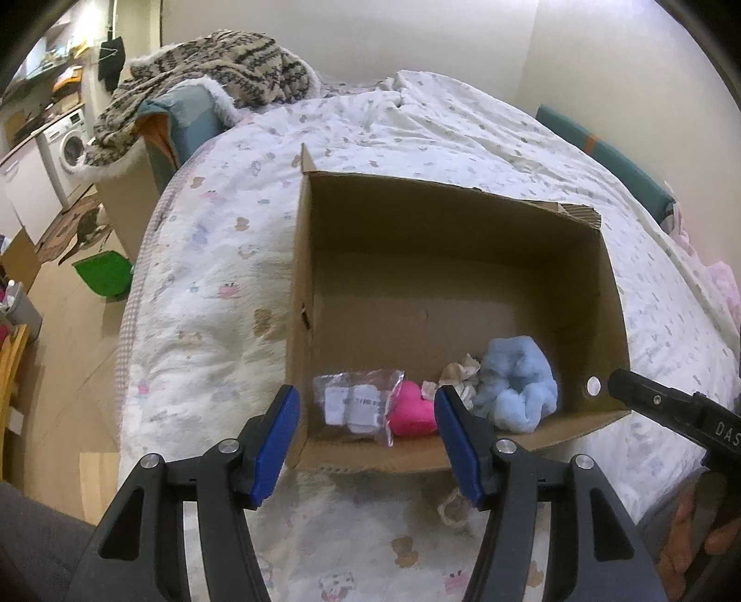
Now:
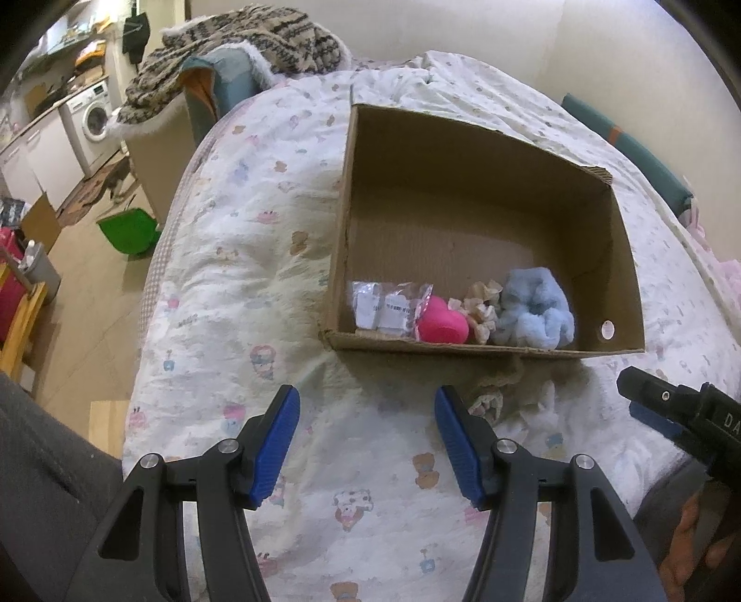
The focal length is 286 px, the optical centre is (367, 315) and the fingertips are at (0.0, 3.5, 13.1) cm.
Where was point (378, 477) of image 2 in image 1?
[358, 560]
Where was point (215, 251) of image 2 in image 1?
[177, 336]
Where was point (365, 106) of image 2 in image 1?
[318, 173]
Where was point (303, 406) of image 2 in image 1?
[280, 501]
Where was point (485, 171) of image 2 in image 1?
[460, 231]
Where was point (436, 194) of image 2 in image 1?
[407, 256]
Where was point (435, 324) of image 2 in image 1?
[407, 419]
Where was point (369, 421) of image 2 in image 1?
[345, 513]
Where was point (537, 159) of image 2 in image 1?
[519, 214]
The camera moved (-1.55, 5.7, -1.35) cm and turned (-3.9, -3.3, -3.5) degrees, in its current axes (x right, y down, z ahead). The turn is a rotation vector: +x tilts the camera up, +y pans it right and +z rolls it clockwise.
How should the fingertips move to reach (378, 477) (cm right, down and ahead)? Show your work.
In image 1: (358, 560)
Lens distortion: too large to triangulate
Estimated depth ≈ 17.9 cm
Right of the camera ≈ 0.8 cm
Down from the camera ≈ 11.5 cm
From the fingertips = (right, down, depth) - fingertips = (0.8, 11.5, 17.9) - (0.0, 3.5, 13.1) = (0.8, 8.0, 4.8) cm
Between the fingers? no
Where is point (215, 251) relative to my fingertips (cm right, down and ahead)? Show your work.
In image 1: (177, 336)
Lens distortion: too large to triangulate
Estimated depth ≈ 25.5 cm
Right of the camera ≈ -15.4 cm
Down from the camera ≈ -6.4 cm
From the fingertips = (right, down, depth) - fingertips = (-15.4, -6.4, 25.5) - (0.0, 3.5, 13.1) = (-15.4, -9.9, 12.4) cm
Between the fingers? no
